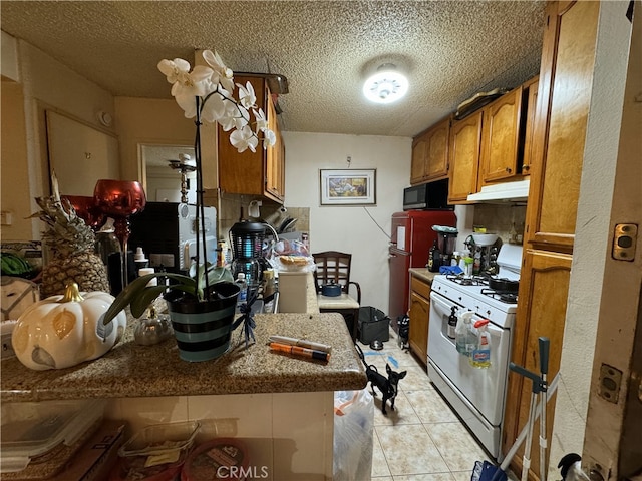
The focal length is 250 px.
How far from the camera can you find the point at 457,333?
4.96 feet

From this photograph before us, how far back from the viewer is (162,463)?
49 cm

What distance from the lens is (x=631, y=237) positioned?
0.39m

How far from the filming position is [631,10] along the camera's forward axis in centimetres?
46

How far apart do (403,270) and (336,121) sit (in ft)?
5.64

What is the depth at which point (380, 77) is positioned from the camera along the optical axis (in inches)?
66.7

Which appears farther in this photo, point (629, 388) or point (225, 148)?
point (225, 148)

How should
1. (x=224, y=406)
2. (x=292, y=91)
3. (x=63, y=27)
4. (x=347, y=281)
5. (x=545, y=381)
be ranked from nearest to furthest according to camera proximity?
1. (x=224, y=406)
2. (x=545, y=381)
3. (x=63, y=27)
4. (x=292, y=91)
5. (x=347, y=281)

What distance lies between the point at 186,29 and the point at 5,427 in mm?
1738

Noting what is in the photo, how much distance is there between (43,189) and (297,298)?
6.41 ft

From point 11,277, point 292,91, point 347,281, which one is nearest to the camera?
point 11,277

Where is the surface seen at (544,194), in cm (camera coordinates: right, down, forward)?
(101, -21, 114)

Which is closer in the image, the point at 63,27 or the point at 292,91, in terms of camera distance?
the point at 63,27

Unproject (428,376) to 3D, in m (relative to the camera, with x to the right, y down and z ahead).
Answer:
(0.88, 1.11, 2.05)

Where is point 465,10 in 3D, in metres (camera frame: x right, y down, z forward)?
(0.69, -1.10, 1.20)

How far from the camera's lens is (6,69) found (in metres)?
1.47

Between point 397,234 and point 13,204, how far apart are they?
311 cm

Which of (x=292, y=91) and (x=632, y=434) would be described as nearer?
(x=632, y=434)

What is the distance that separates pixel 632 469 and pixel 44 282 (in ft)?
4.01

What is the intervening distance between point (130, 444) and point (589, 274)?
1.23 meters

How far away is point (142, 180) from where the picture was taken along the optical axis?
2.28m

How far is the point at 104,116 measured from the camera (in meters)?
2.06

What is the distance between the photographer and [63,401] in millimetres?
510
